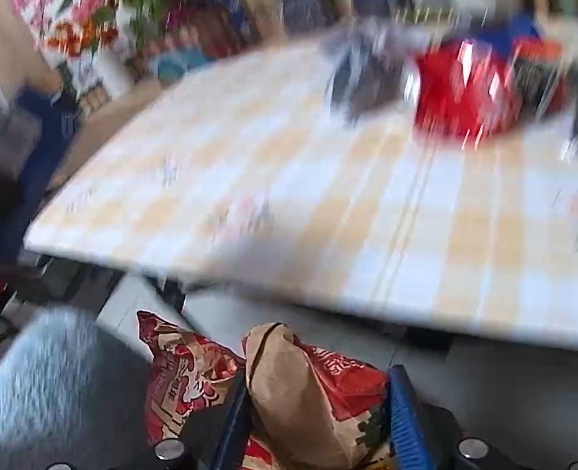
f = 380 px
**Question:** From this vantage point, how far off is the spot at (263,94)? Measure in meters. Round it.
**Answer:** 0.53

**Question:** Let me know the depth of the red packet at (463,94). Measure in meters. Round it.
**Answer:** 0.29

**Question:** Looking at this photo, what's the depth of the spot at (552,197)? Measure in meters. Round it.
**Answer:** 0.22

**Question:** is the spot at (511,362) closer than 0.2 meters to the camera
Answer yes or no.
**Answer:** no

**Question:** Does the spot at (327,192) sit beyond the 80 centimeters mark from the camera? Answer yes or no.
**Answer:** no

